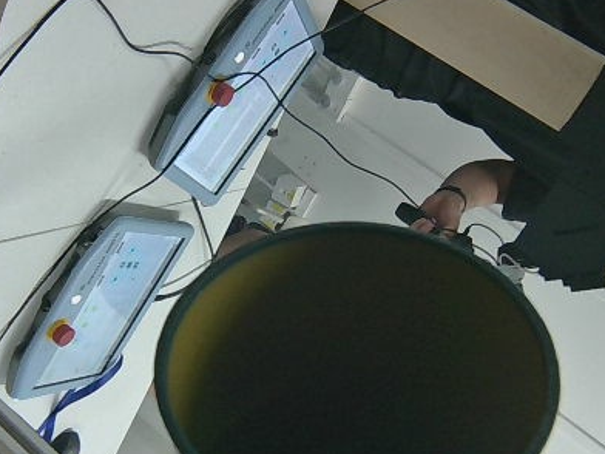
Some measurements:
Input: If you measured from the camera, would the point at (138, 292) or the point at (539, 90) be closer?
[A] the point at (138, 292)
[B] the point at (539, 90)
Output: [B] the point at (539, 90)
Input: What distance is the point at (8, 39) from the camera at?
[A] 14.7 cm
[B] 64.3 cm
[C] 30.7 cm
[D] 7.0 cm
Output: [B] 64.3 cm
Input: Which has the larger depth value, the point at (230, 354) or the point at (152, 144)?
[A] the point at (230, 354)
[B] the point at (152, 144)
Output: [B] the point at (152, 144)
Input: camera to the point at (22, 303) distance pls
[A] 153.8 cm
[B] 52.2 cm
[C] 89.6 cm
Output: [C] 89.6 cm
